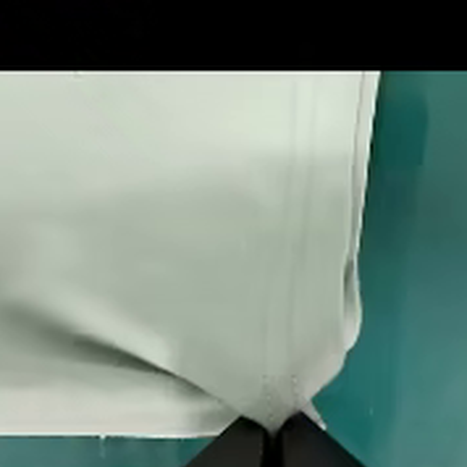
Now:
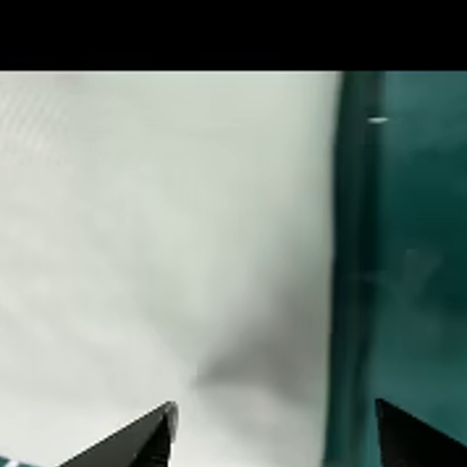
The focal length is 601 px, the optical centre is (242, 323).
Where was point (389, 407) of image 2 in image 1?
on the gripper
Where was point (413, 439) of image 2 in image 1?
on the gripper
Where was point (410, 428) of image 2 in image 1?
on the gripper
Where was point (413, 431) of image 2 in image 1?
on the gripper
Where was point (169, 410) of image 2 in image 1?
on the gripper
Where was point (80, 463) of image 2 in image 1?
on the gripper
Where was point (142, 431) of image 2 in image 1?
on the gripper
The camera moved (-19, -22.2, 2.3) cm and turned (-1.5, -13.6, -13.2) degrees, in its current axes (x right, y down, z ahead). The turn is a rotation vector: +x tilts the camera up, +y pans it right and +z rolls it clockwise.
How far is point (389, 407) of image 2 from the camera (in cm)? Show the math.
Match in image 1: it moves with the camera, so can't triangulate
Depth ≈ 15.8 cm
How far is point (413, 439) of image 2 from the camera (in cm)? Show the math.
Match in image 1: it moves with the camera, so can't triangulate
Depth ≈ 13.6 cm
